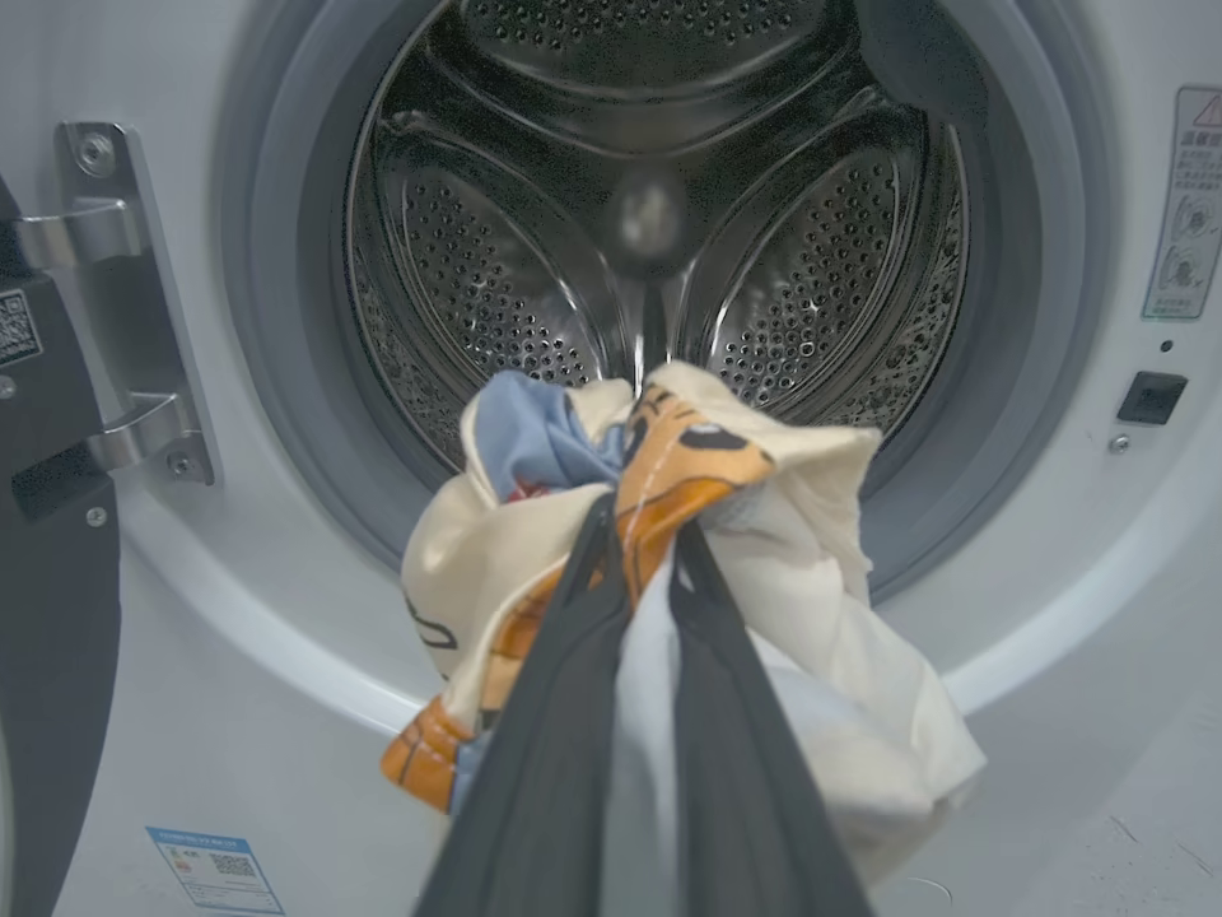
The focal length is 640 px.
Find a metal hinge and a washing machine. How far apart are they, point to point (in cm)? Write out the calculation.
Metal hinge: pixel (88, 243), depth ≈ 20.0 cm
Washing machine: pixel (1055, 237), depth ≈ 21.9 cm
Offset in the image plane ≈ 32.6 cm
Depth offset = 21.9 - 20.0 = 1.9 cm
Distance = √(offset in the image plane² + depth offset²) = √(32.6² + 1.9²) = 32.7 cm
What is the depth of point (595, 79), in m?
0.483
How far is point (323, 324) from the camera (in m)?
0.254
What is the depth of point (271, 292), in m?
0.231
